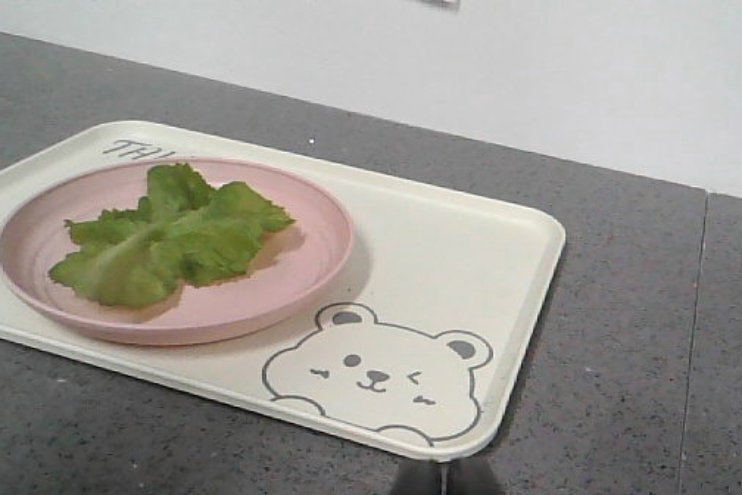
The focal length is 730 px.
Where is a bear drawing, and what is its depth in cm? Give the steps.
Position in the image: (389, 379)
Endpoints: (286, 347), (475, 395)
Span in pixels = √((475 - 286)² + (395 - 347)²) = 195 px
Real span ≈ 10.6 cm
Depth = focal length × real span / span in pixels = 730 × 10.6 / 195 = 39.7 cm
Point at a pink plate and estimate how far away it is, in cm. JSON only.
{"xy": [301, 258], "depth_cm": 46.6}
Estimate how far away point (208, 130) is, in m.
0.640
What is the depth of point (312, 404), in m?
0.365
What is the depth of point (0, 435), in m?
0.329
